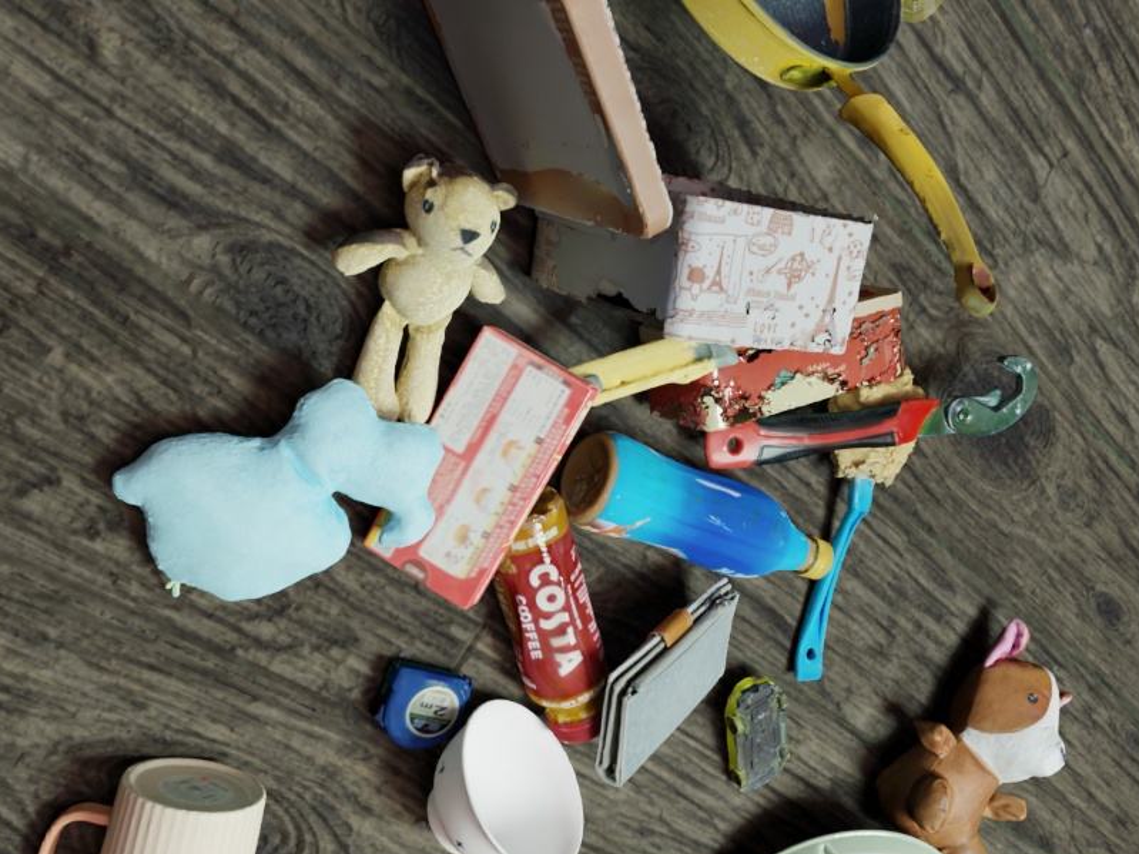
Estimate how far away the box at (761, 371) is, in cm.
86.9
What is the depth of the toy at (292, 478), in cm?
72.4
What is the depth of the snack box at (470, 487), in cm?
77.2
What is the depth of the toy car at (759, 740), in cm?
99.9
